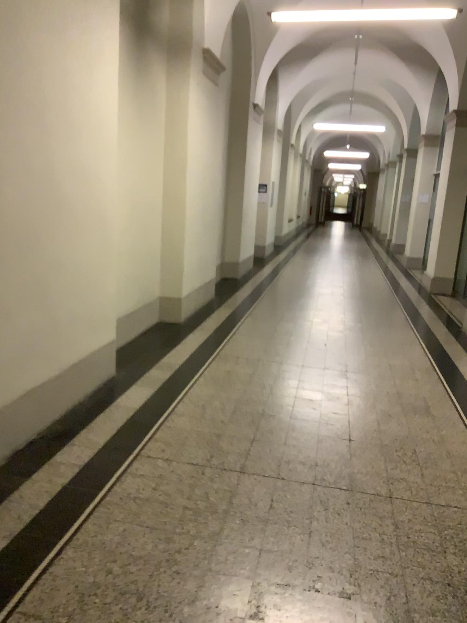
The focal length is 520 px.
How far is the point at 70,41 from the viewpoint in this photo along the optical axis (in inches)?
121

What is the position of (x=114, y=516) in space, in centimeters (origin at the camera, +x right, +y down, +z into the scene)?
(-55, 99, 243)

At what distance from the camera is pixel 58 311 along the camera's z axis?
10.7 feet

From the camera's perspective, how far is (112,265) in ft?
13.9

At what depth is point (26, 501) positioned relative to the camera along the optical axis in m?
2.49

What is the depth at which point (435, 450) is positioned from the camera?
3281 mm

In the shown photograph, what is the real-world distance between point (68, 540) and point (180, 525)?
0.49 metres

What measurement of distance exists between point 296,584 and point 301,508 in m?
0.53

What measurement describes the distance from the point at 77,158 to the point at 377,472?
2642 millimetres

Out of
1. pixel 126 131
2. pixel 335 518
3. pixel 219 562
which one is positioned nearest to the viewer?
pixel 219 562

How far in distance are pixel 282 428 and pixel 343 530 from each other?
1.08 meters

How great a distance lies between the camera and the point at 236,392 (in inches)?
160

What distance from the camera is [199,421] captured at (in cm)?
352

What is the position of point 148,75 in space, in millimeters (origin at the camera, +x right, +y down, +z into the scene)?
(-778, -2118, 4809)

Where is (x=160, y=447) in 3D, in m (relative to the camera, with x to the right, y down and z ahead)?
(-0.43, 0.86, 3.11)

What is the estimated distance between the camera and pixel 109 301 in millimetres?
4102

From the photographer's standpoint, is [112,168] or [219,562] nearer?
[219,562]

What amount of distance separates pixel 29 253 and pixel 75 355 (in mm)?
928

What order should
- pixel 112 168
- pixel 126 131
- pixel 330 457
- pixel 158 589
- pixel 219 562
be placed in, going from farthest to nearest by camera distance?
pixel 126 131 > pixel 112 168 > pixel 330 457 > pixel 219 562 > pixel 158 589

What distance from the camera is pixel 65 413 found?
3.45 meters

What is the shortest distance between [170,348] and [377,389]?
6.37ft

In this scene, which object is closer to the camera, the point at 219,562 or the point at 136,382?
the point at 219,562

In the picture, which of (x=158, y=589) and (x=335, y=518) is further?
(x=335, y=518)
